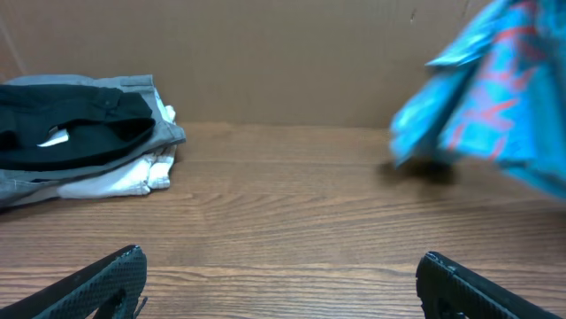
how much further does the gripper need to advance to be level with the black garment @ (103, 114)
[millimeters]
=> 289
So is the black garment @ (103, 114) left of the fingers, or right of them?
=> left
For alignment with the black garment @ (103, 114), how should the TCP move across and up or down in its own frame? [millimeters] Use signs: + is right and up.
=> (-237, -38)
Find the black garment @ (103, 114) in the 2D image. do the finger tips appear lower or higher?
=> lower
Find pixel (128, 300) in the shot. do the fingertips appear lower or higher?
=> higher
